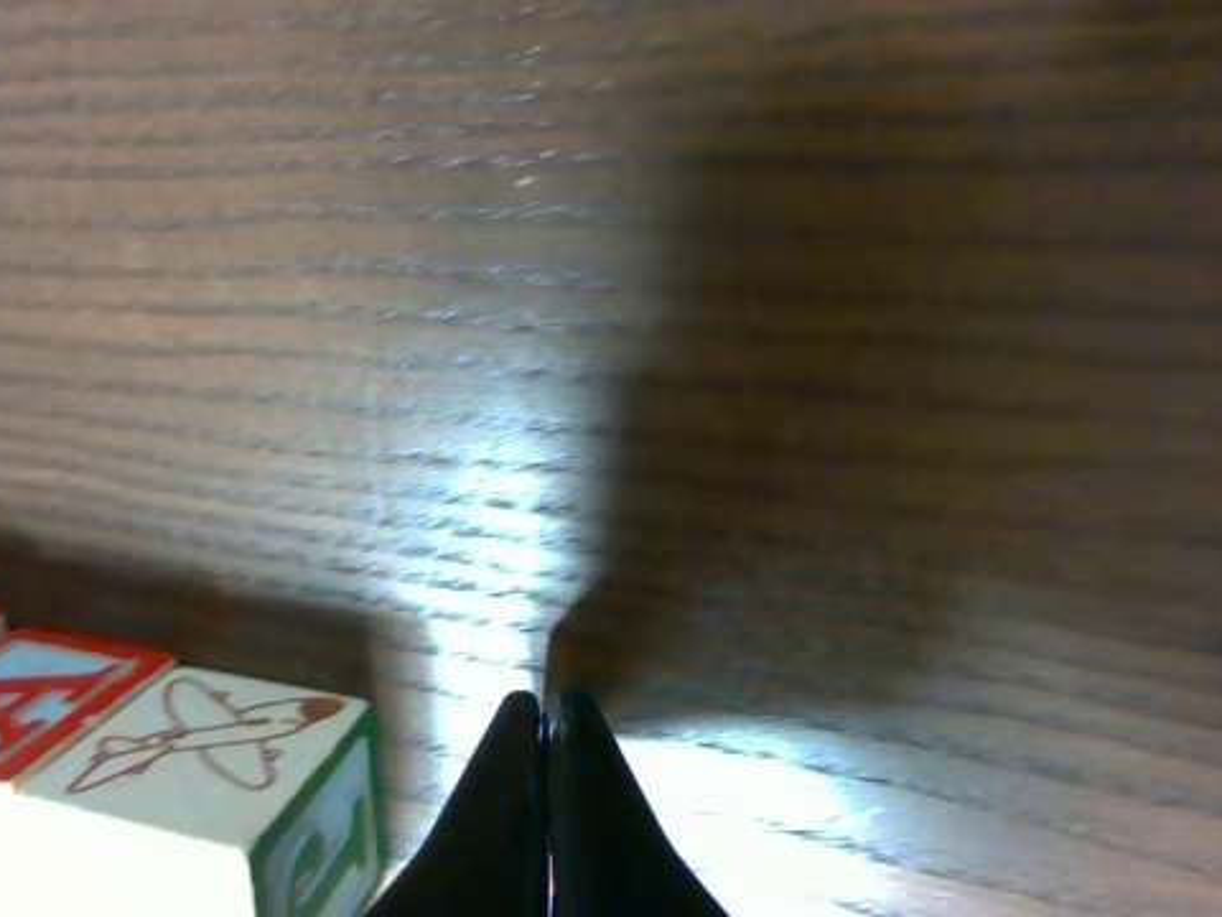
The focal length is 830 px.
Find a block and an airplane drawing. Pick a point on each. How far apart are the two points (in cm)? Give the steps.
Block: at (210, 806), depth ~ 8.8 cm
Airplane drawing: at (220, 729), depth ~ 10.1 cm
Difference in the image plane ~ 0.5 cm
Depth difference = 10.1 - 8.8 = 1.3 cm
Distance = sqrt(difference in the image plane**2 + depth difference**2) = sqrt(0.5**2 + 1.3**2) = 1.4 cm
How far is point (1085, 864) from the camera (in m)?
0.09
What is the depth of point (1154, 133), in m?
0.07
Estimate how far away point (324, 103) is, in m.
0.09
